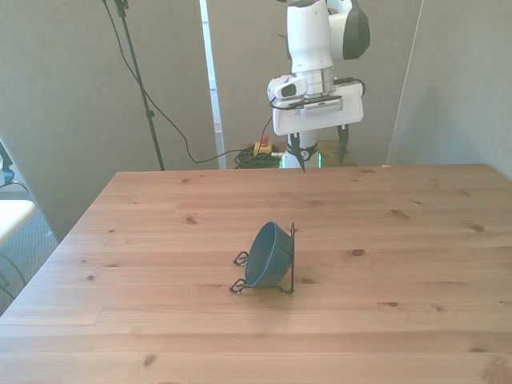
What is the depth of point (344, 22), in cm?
65.7
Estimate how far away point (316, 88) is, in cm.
63.6
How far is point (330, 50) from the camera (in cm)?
62.6
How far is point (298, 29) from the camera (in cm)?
60.0
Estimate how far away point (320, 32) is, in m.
0.60
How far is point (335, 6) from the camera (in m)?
0.76
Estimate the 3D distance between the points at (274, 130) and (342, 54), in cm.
22.1
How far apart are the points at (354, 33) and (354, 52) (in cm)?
3.9
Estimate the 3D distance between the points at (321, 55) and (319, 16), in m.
0.07
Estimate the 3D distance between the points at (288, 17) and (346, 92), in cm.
18.9
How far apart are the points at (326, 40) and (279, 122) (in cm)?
18.3
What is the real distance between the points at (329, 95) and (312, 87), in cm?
5.2
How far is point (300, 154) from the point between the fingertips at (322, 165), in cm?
6.4
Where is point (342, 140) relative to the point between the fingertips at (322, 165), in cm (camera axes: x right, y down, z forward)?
4.0, -5.3, -3.6
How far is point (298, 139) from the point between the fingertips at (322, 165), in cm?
9.0
